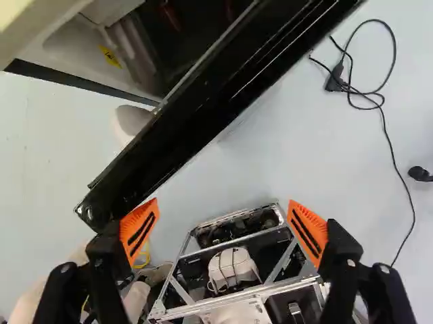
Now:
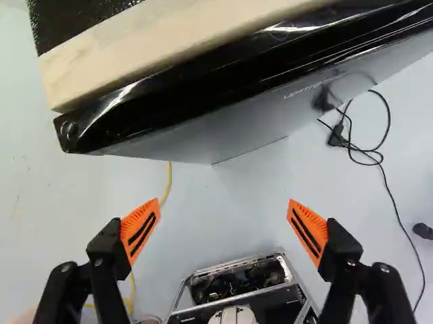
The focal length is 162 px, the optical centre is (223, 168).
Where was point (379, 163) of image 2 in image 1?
[380, 106]
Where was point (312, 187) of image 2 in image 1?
[307, 138]
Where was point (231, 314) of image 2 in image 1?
[228, 254]
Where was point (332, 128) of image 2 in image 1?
[331, 70]
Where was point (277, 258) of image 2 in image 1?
[272, 207]
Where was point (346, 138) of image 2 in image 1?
[346, 81]
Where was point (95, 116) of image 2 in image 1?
moved
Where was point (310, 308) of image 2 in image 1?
[297, 244]
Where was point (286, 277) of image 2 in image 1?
[279, 222]
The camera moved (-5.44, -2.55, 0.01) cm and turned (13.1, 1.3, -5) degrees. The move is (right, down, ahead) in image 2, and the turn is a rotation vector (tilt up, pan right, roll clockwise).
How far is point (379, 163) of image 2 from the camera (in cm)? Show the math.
In image 1: (380, 106)
Lens distortion: small
Without the rotation = (380, 106) rotated by (-13.1, -1.3, 5) degrees = (369, 159)
Parallax in x = 369 - 379 = -10 px
Pixels from centre = 369 - 223 = 146 px
Depth = (focal length * move right - pixels from centre * move ahead) / parallax = (162 * (-5.44) - 146 * 0.01) / (-10) = (-881.28 - 1.46) / (-10) = -882.74 / (-10) = 88.3 cm
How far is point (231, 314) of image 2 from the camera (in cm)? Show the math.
In image 1: (228, 254)
Lens distortion: small
Without the rotation = (228, 254) rotated by (-13.1, -1.3, 5) degrees = (214, 309)
Parallax in x = 214 - 231 = -17 px
Pixels from centre = 214 - 223 = -9 px
Depth = (focal length * move right - pixels from centre * move ahead) / parallax = (162 * (-5.44) - (-9) * 0.01) / (-17) = (-881.28 - (-0.09)) / (-17) = -881.19 / (-17) = 51.8 cm
